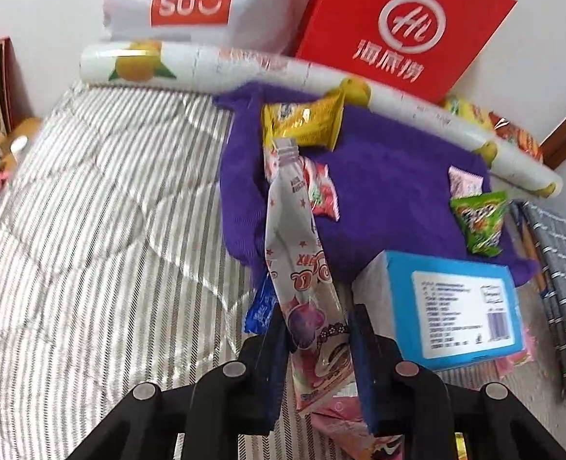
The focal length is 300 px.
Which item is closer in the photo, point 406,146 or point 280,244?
point 280,244

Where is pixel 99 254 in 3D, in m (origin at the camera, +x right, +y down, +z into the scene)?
(-0.145, 0.018, 0.203)

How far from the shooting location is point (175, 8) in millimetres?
241

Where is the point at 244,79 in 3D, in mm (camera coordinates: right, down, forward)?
(-45, -164, 295)

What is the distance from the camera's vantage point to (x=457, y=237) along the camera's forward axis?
0.311 m

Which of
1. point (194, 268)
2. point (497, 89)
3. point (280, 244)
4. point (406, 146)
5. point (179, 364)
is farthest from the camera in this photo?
point (497, 89)

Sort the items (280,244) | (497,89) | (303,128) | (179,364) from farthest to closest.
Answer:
(497,89) > (303,128) > (179,364) > (280,244)

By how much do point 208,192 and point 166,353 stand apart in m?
0.140

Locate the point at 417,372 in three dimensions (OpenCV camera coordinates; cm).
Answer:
(3.6, 3.9, 6.9)

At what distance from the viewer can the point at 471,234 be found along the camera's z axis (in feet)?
0.973

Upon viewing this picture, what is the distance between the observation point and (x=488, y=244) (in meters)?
0.276

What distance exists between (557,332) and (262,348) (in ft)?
1.488

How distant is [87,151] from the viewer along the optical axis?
24.5cm

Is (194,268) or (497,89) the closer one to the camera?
(194,268)

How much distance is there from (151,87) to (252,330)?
304mm

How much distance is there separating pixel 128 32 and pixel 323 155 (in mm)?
278

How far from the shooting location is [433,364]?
164 mm

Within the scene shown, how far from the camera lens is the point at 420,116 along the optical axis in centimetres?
33.7

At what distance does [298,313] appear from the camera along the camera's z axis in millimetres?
109

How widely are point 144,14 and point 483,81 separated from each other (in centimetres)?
58.4

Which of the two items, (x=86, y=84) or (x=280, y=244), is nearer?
(x=280, y=244)

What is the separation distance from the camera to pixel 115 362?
16.8cm

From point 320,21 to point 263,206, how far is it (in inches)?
9.57
